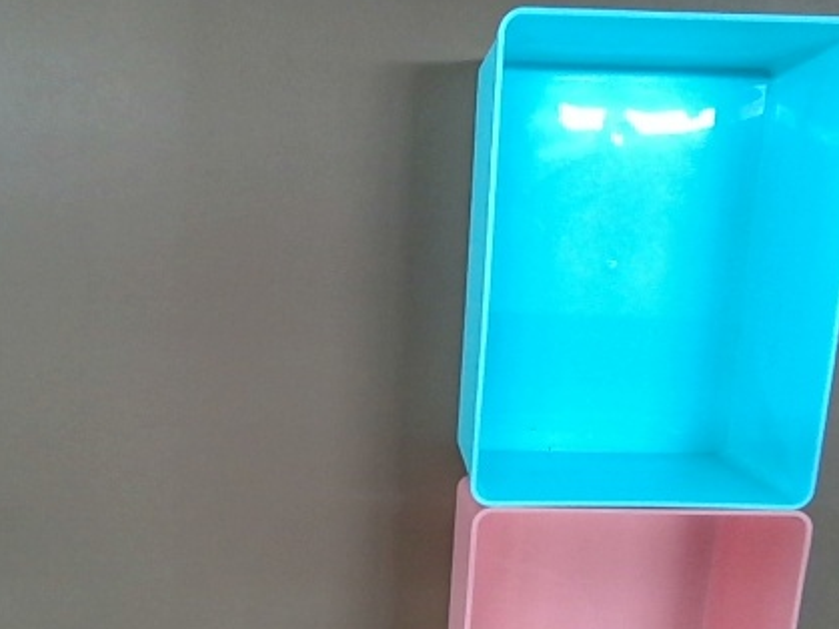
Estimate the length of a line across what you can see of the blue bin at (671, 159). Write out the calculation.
Real size ~ 32.1 cm
Edges: (655, 505), (683, 15)
Apparent size = sqrt((683 - 655)**2 + (505 - 15)**2) = 491 px
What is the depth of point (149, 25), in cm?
55.9
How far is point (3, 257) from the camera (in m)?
0.59
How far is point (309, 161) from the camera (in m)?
0.58
